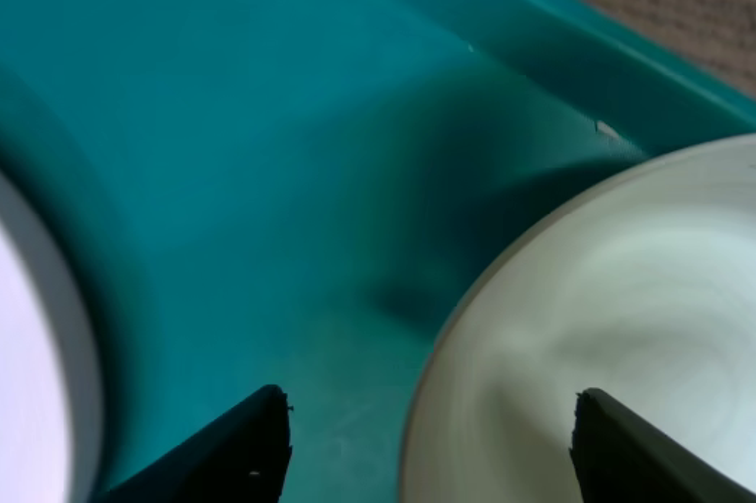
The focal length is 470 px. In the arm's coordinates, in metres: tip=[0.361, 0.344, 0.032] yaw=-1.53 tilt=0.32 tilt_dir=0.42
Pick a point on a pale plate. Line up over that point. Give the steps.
Pale plate: at (691, 294)
Spot straight below the gripper: (445, 350)
Offset right in the picture ~ 0.063 m
Offset up in the picture ~ 0.018 m
Picture right, in the arm's axes = (cos(yaw), sin(yaw)) = (cos(-1.53), sin(-1.53)) = (0.041, -0.999)
Picture up, in the arm's axes = (-sin(yaw), cos(yaw)) = (0.999, 0.041)
Move = offset right * picture right + offset up * picture up = 0.063 * (0.041, -0.999) + 0.018 * (0.999, 0.041) = (0.021, -0.062) m
Target = tip + move = (0.361, 0.344) + (0.021, -0.062) = (0.382, 0.282) m
Distance to move = sqrt(0.021**2 + (-0.062)**2) = 0.065 m
Lined up to begin with (within 0.02 m)? 0.065 >= 0.02, so no
